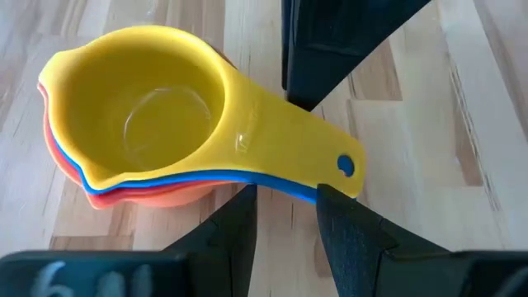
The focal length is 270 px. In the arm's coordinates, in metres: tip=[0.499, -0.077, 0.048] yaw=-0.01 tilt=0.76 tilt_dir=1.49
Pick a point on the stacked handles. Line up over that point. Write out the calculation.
Stacked handles: pixel (331, 168)
Going straight down, the gripper lands at: (290, 197)
Offset right in the image ≈ 0.018 m
Offset up in the image ≈ 0.012 m
Image right, in the arm's axes = (cos(yaw), sin(yaw)) = (cos(-0.01), sin(-0.01)) = (1.000, -0.010)
Image up, in the arm's axes = (-sin(yaw), cos(yaw)) = (0.010, 1.000)
Move = offset right × image right + offset up × image up = 0.018 × (1.000, -0.010) + 0.012 × (0.010, 1.000) = (0.018, 0.012) m
Target = tip + move = (0.499, -0.077) + (0.018, 0.012) = (0.517, -0.065) m
Length of the move = √(0.018² + 0.012²) = 0.022 m
Lined up before the move (within 0.02 m)? 0.022 ≥ 0.02, so no
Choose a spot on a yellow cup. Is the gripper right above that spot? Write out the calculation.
Yellow cup: pixel (141, 107)
Going straight down, the gripper lands at: (290, 197)
Offset right in the image ≈ -0.073 m
Offset up in the image ≈ 0.048 m
Image right, in the arm's axes = (cos(yaw), sin(yaw)) = (cos(-0.01), sin(-0.01)) = (1.000, -0.010)
Image up, in the arm's axes = (-sin(yaw), cos(yaw)) = (0.010, 1.000)
Move = offset right × image right + offset up × image up = -0.073 × (1.000, -0.010) + 0.048 × (0.010, 1.000) = (-0.073, 0.049) m
Target = tip + move = (0.499, -0.077) + (-0.073, 0.049) = (0.426, -0.028) m
Length of the move = √((-0.073)² + 0.049²) = 0.088 m
Lined up (within 0.02 m)? 0.088 ≥ 0.02, so no
